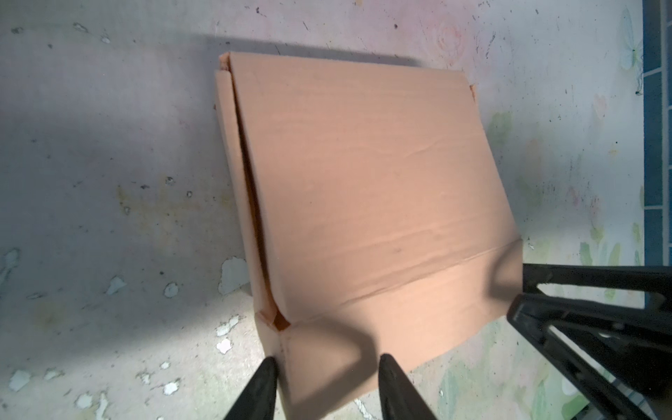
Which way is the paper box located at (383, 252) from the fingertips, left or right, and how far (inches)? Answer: 1 inch to the right
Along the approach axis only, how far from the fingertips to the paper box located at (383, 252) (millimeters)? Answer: 27 millimeters
